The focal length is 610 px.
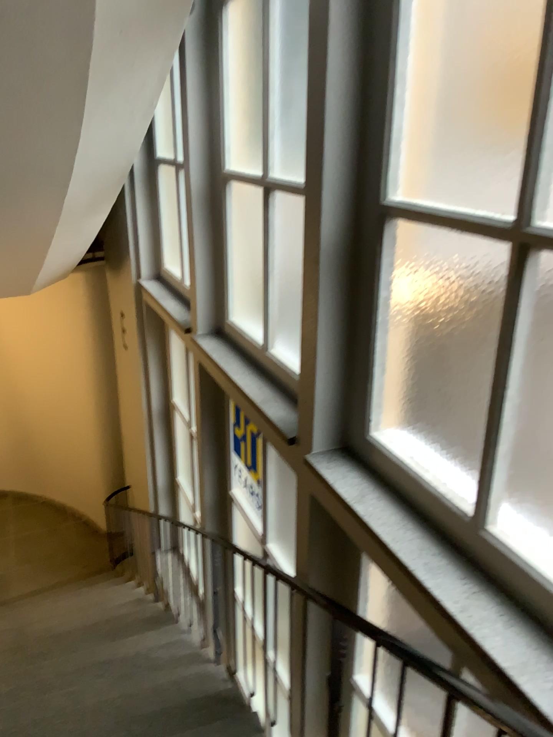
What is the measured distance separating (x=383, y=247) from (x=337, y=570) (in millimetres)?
1418

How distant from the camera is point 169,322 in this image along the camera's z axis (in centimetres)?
441

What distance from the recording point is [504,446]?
5.57ft

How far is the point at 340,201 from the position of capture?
2.12m

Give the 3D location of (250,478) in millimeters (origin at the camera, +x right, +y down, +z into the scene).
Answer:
(-149, 707, 3680)

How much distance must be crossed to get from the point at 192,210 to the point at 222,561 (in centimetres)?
237

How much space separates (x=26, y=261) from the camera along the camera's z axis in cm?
451

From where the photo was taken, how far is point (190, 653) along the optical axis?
12.8 ft

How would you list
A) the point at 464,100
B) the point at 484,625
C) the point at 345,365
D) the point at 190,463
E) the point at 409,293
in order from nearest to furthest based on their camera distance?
the point at 484,625 < the point at 464,100 < the point at 409,293 < the point at 345,365 < the point at 190,463

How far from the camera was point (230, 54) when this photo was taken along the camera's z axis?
3.35 meters

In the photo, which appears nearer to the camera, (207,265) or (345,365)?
(345,365)

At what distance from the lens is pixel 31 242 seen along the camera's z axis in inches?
164

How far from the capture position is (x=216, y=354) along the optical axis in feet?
11.6

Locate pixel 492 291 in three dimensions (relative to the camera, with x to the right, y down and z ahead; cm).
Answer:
(58, -18, 162)

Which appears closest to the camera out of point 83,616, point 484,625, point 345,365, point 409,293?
point 484,625

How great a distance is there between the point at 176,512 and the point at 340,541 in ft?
8.51

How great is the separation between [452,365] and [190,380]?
8.69ft

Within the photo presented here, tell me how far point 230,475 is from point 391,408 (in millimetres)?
1938

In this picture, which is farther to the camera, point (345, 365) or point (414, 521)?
point (345, 365)

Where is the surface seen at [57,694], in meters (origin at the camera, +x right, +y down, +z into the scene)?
(-1.26, 1.93, 3.55)

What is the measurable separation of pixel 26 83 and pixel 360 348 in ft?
5.43

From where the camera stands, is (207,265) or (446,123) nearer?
(446,123)

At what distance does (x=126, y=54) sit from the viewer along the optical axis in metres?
2.44
